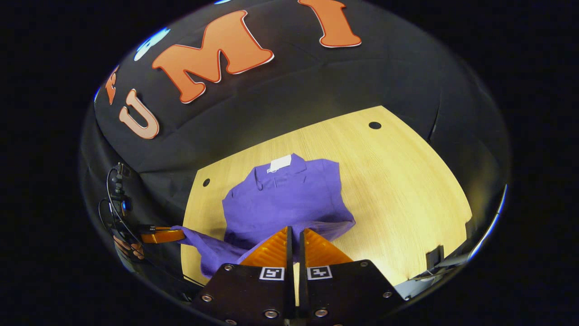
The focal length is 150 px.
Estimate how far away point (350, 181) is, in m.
0.395
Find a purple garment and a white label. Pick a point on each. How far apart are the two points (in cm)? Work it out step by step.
Purple garment: pixel (290, 196), depth ≈ 42.5 cm
White label: pixel (282, 162), depth ≈ 52.9 cm
Gap across the image ≈ 12.2 cm
Depth gap = 52.9 − 42.5 = 10.4 cm
Total distance = √(gap across the image² + depth gap²) = √(12.2² + 10.4²) = 16.0 cm
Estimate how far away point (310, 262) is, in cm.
8.2
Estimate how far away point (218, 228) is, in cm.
43.0
